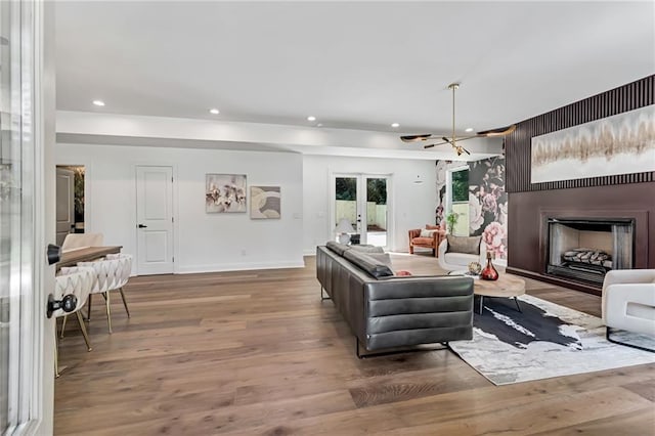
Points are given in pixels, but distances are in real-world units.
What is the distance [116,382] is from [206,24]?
2714mm

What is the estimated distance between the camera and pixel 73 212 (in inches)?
245

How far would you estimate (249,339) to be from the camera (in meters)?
2.85

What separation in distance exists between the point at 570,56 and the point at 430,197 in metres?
5.84

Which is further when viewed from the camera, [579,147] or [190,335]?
[579,147]

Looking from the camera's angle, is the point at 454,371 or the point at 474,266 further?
the point at 474,266

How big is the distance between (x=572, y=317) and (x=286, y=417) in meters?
3.24

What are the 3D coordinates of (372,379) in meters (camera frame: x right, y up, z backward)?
(0.31, -1.13, -2.18)

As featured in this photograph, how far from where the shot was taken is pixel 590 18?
2377 millimetres

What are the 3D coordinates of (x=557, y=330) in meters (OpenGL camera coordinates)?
(2.21, -1.08, -3.00)

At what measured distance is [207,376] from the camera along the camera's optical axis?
2240 millimetres

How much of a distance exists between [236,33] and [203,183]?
3702mm

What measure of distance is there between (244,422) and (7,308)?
142cm

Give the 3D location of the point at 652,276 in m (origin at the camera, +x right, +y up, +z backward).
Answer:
(3.03, -0.55, -2.91)

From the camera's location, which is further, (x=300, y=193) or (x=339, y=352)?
(x=300, y=193)

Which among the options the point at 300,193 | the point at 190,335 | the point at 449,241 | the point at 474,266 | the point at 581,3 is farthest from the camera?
the point at 300,193

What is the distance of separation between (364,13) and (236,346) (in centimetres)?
286

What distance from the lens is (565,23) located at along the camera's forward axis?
2.43 metres

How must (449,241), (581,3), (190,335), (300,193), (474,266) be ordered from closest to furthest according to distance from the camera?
(581,3)
(190,335)
(474,266)
(449,241)
(300,193)

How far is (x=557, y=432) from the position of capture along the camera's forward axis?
1672mm

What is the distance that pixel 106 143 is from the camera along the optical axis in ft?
17.2

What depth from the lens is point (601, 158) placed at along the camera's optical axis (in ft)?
13.5

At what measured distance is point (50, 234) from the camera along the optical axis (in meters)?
0.86
